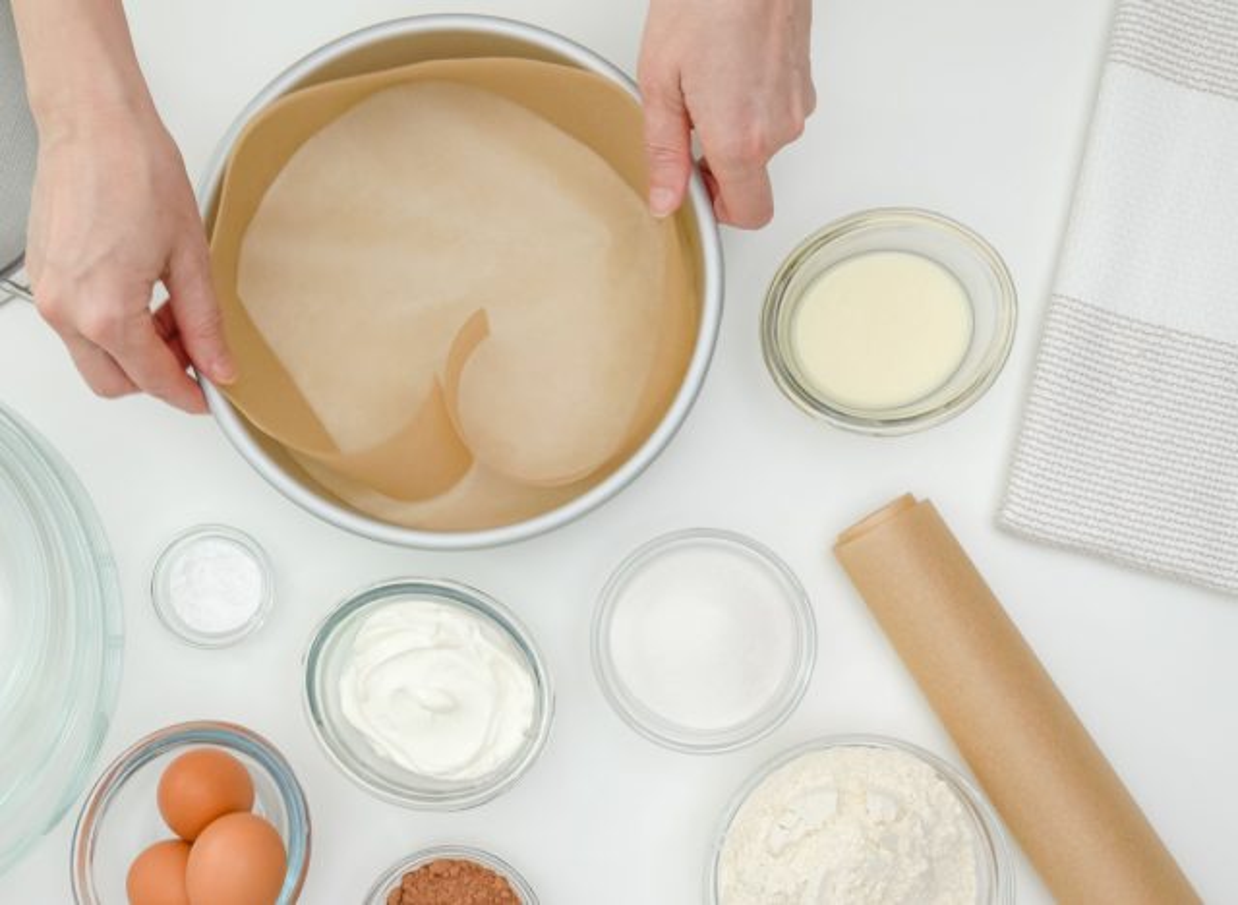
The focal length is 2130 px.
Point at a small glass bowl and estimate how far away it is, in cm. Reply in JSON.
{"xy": [360, 749], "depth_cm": 98.7}
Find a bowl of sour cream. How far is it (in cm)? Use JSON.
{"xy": [428, 693], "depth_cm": 98.1}
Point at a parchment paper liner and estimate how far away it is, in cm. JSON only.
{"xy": [434, 422], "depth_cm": 94.8}
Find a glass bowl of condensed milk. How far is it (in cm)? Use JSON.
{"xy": [888, 321], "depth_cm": 98.9}
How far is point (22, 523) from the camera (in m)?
0.99
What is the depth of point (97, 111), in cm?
87.2
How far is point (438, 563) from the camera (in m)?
1.00
